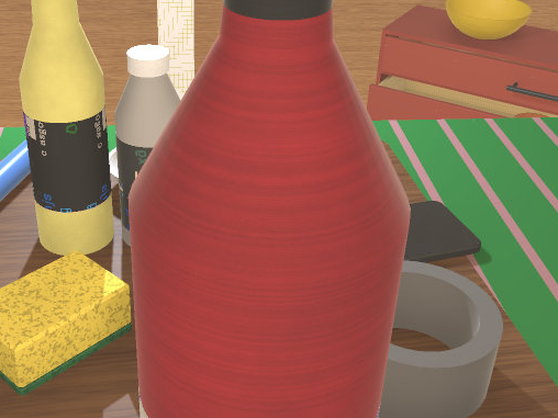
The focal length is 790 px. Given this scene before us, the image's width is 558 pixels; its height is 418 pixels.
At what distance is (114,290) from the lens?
0.513 metres

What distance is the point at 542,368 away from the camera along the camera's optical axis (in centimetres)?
53.4

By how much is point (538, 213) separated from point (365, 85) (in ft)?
6.933

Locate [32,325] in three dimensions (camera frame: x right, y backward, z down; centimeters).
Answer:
(-15.1, -47.9, 7.2)

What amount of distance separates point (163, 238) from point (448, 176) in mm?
557

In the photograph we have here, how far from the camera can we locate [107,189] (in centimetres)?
60.1

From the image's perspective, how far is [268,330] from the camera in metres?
0.223

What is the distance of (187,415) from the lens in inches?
9.85

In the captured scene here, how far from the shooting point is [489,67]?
1724 millimetres

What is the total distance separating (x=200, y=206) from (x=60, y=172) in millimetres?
377

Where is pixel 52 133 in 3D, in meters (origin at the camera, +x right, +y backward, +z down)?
(-0.160, -0.550, -0.054)

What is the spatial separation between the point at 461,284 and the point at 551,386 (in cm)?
8.3

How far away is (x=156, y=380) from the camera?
0.836 ft

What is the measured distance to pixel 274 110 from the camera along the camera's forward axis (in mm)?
211

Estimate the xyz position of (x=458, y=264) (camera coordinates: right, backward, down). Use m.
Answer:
(0.137, -0.626, 0.043)

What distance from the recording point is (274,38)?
0.207m
